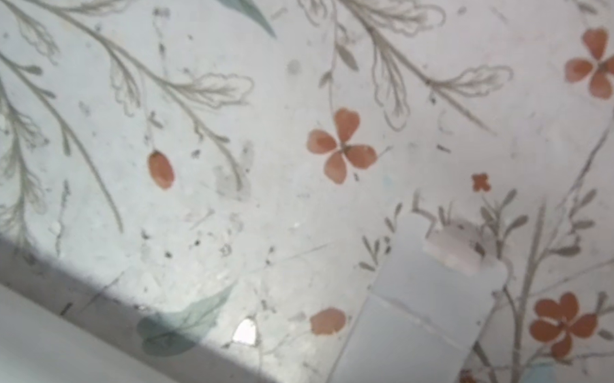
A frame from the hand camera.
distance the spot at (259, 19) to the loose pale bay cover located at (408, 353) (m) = 0.075
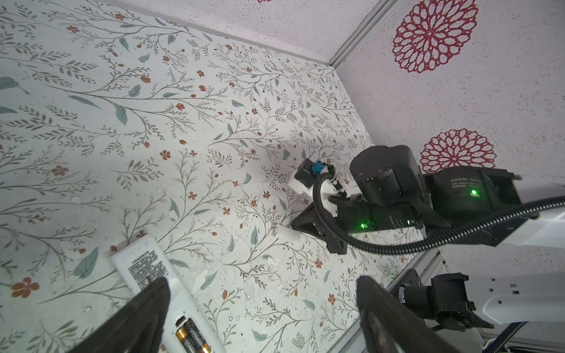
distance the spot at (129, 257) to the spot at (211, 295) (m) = 0.120
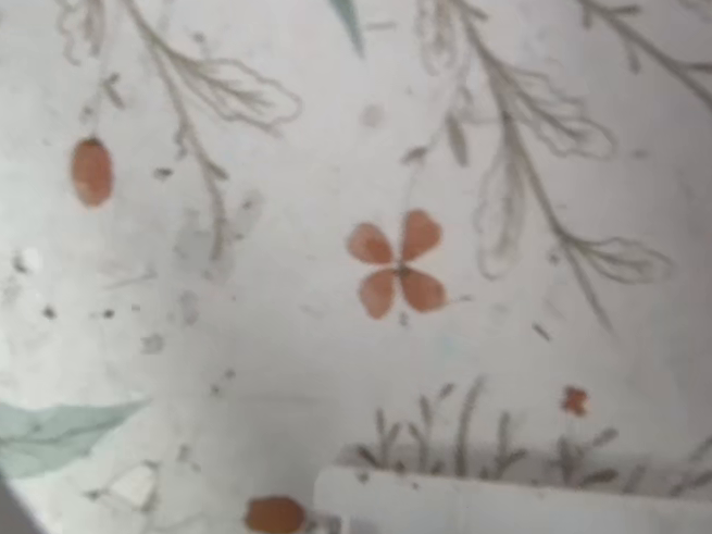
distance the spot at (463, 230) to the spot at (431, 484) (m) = 0.032
